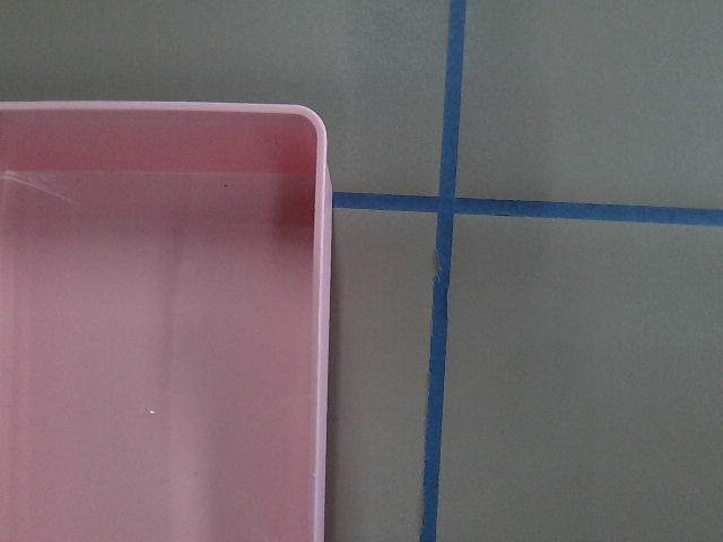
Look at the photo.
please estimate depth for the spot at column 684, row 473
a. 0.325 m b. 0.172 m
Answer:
a. 0.325 m
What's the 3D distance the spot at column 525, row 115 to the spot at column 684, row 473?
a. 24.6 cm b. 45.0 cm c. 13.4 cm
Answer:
a. 24.6 cm
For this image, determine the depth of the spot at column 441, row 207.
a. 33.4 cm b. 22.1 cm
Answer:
a. 33.4 cm
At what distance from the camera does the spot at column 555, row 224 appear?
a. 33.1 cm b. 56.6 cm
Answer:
a. 33.1 cm
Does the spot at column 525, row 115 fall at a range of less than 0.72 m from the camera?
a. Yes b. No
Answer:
a. Yes
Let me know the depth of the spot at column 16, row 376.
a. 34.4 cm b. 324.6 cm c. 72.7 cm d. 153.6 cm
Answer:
a. 34.4 cm
